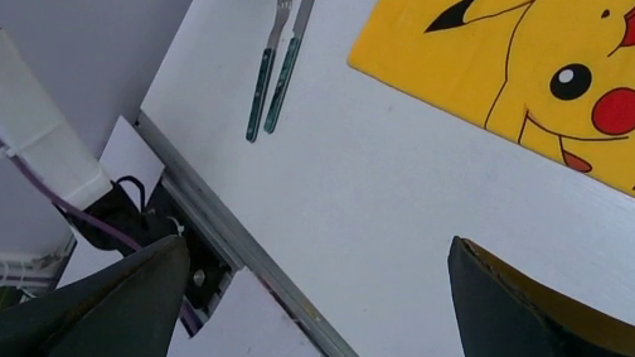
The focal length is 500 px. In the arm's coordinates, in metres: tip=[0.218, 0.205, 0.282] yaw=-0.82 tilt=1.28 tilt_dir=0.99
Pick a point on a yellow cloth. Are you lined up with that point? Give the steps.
Yellow cloth: pixel (561, 13)
Going straight down, the gripper lands at: (561, 303)
Gap right in the picture ≈ 0.030 m
Gap up in the picture ≈ 0.223 m
Picture right, in the arm's axes = (cos(yaw), sin(yaw)) = (cos(-0.82), sin(-0.82)) = (0.682, -0.731)
Picture up, in the arm's axes = (-sin(yaw), cos(yaw)) = (0.731, 0.682)
Move = gap right * picture right + gap up * picture up = 0.030 * (0.682, -0.731) + 0.223 * (0.731, 0.682) = (0.183, 0.130) m
Target = tip + move = (0.218, 0.205) + (0.183, 0.130) = (0.401, 0.335) m
Length of the move = sqrt(0.183^2 + 0.130^2) = 0.224 m
Lined up (within 0.02 m)? 0.224 >= 0.02, so no
